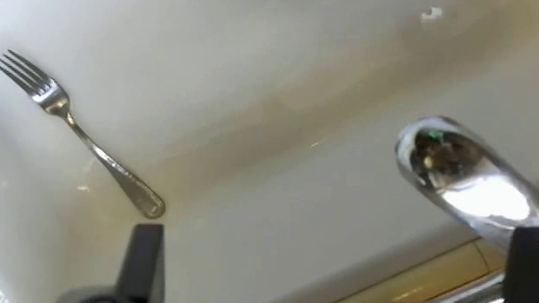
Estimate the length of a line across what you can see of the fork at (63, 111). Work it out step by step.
True size ~ 20.9 cm
Opposite edges: (5, 53), (163, 212)
Apparent size = sqrt((163 - 5)**2 + (212 - 53)**2) = 224 px
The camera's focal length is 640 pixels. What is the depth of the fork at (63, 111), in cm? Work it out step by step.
Depth = focal length * true size / apparent size = 640 * 20.9 / 224 = 59.7 cm
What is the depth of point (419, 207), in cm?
52.0
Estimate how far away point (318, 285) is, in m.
0.52
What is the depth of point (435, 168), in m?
0.23
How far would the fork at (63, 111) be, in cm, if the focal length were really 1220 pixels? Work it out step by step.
Depth = focal length * true size / apparent size = 1220 * 20.9 / 224 = 113.8 cm
